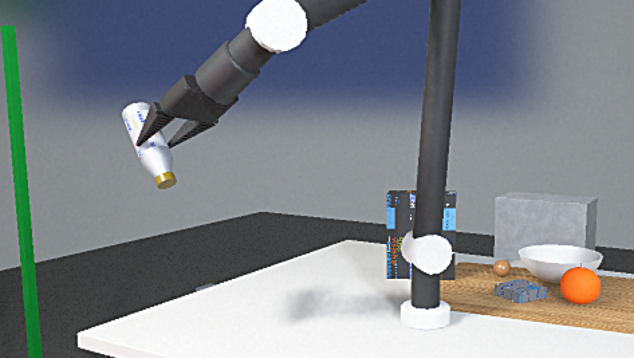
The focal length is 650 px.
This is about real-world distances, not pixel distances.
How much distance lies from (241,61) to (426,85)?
1.255 feet

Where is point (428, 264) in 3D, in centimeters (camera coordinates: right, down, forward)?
(20.4, 15.8, 117.8)

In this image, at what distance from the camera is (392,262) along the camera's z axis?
153.9cm

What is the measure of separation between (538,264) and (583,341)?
34.6cm

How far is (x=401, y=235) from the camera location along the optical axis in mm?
1527

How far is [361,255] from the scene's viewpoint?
179.2 cm

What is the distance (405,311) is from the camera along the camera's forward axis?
120.8 centimetres

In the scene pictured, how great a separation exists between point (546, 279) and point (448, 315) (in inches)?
14.93

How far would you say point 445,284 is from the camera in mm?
1479

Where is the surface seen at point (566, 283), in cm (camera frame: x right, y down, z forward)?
(51.4, 21.6, 129.4)

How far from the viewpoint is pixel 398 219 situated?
4.998 ft

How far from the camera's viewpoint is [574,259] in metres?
1.550

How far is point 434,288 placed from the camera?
3.938 ft

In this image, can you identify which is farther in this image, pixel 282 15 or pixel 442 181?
pixel 442 181

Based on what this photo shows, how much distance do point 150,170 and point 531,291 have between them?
2.636 ft

